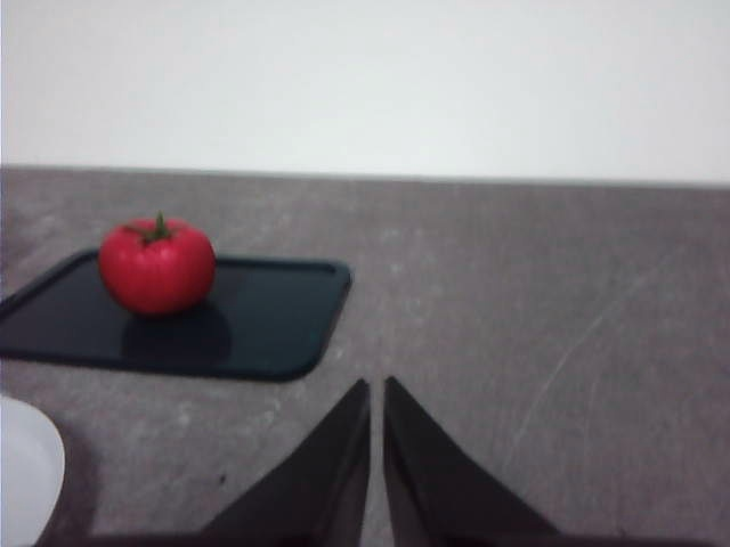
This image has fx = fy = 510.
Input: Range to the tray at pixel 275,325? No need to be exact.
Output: The depth is 39 centimetres.
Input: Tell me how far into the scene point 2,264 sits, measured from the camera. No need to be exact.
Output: Approximately 49 centimetres.
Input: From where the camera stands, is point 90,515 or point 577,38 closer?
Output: point 90,515
